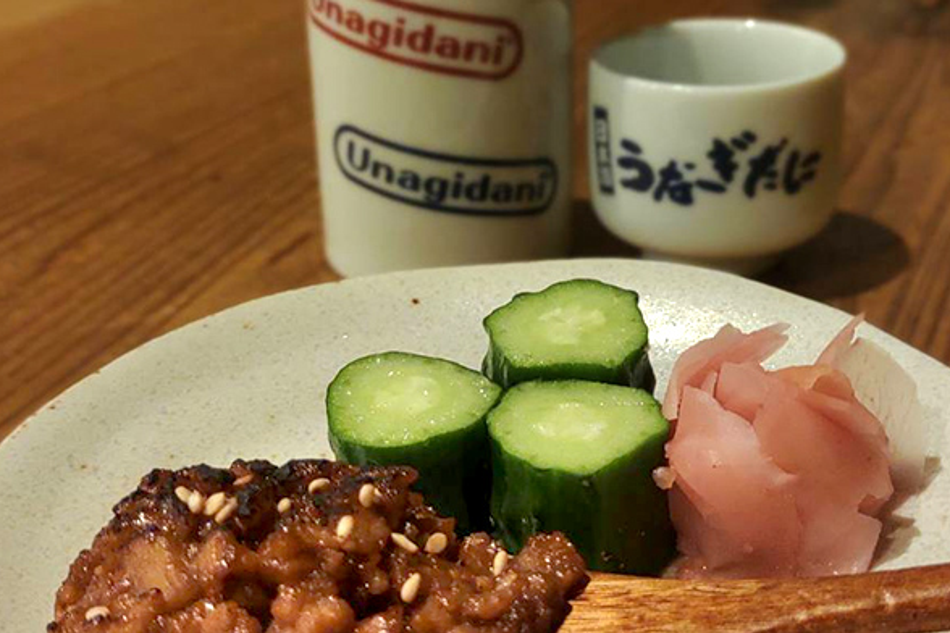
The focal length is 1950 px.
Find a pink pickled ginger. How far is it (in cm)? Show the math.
Pixel: (773, 461)
Opposite edges: (721, 331), (818, 574)
Size in the image = √((818 − 721)² + (574 − 331)²) = 262 px
Physical size ≈ 4.4 cm
Distance from the camera = focal length × physical size ÷ size in the image = 1950 × 4.4 ÷ 262 = 32.7 cm
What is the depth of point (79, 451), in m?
0.35
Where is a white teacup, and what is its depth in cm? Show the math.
Pixel: (718, 138)
Opposite edges: (592, 176), (840, 102)
Size in the image = √((840 − 592)² + (176 − 102)²) = 259 px
Physical size ≈ 5.9 cm
Distance from the camera = focal length × physical size ÷ size in the image = 1950 × 5.9 ÷ 259 = 44.4 cm
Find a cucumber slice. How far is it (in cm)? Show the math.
Pixel: (582, 472)
Opposite edges: (508, 391), (666, 562)
Size in the image = √((666 − 508)² + (562 − 391)²) = 233 px
Physical size ≈ 4.0 cm
Distance from the camera = focal length × physical size ÷ size in the image = 1950 × 4.0 ÷ 233 = 33.5 cm
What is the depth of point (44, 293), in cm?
46.7
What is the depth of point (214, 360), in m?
0.38
